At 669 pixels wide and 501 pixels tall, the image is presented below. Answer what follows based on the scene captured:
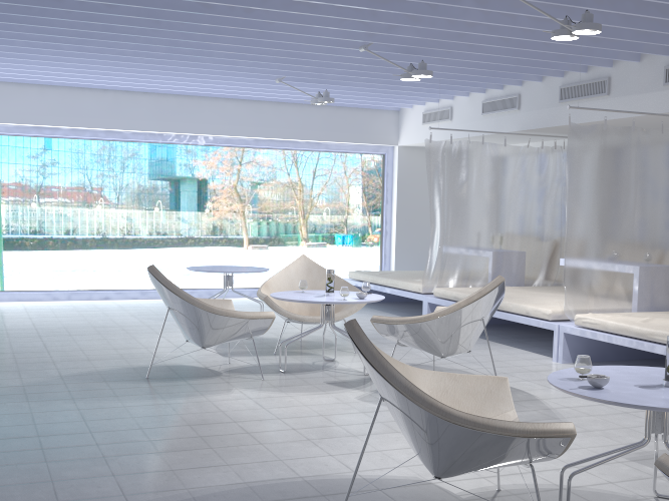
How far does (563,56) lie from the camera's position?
7.68m

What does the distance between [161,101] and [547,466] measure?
305 inches

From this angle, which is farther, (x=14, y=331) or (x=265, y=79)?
(x=265, y=79)

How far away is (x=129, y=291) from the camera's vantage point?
10.7 metres

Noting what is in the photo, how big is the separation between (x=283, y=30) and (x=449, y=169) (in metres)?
2.84

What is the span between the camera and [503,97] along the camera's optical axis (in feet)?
31.1

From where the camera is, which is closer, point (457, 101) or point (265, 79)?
point (265, 79)

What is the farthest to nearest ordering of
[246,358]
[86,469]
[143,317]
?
[143,317] → [246,358] → [86,469]

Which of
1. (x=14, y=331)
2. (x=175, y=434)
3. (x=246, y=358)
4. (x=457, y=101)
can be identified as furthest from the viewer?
(x=457, y=101)

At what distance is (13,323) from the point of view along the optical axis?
844 cm

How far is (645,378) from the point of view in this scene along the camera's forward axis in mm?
3404

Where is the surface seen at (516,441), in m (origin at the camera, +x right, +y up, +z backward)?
(0.60, -0.63, -2.89)

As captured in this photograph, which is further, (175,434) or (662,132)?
(662,132)

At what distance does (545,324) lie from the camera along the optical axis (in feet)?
23.1

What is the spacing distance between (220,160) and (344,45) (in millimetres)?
5724

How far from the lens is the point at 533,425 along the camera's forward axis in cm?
288

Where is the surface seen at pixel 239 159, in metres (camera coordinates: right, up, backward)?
(-1.36, 1.29, -12.85)

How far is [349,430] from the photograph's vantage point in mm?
4627

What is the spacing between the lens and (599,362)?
6.95 meters

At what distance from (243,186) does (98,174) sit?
6.63ft

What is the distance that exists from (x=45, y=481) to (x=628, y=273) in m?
5.04

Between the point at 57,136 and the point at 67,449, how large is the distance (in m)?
6.87

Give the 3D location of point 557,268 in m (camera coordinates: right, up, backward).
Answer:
(2.38, -0.19, -9.47)
